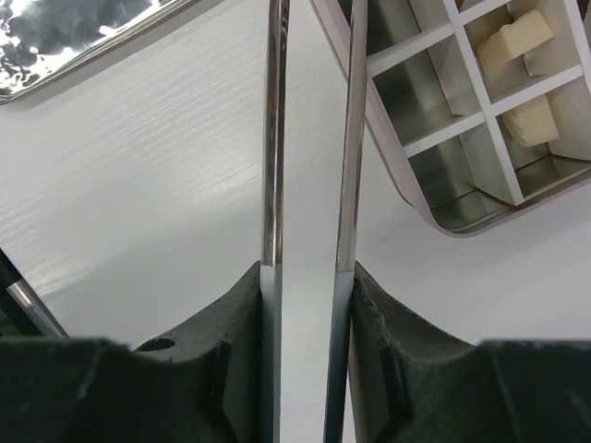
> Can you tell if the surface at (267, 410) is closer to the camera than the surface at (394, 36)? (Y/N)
Y
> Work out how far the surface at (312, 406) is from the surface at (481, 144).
The distance is about 20.9 cm.
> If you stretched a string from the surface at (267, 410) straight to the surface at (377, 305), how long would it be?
Best guess: 4.2 cm.
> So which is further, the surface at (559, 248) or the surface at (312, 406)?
The surface at (312, 406), I'd say.
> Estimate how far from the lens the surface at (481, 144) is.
Somewhere near 19.3 cm.
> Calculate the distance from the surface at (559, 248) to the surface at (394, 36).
Looks like 16.7 cm.
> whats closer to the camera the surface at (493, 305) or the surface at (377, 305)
The surface at (377, 305), by the look of it.
